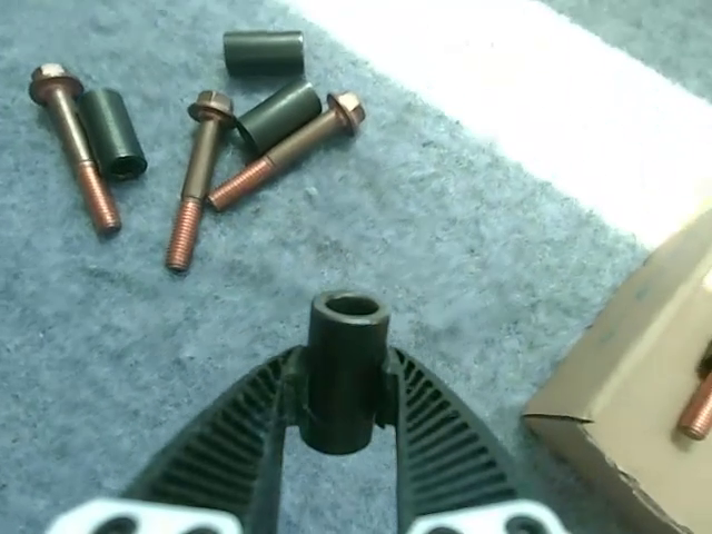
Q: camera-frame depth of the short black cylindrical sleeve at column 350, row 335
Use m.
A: 0.114 metres.
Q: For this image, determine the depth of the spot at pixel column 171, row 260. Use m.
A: 0.198 metres.
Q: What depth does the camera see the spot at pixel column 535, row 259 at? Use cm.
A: 21.6 centimetres.
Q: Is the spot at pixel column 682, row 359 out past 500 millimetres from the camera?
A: No.
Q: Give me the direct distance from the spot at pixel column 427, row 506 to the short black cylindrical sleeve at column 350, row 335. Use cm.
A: 4.4 centimetres.
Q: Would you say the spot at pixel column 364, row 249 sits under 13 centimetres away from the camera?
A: No.
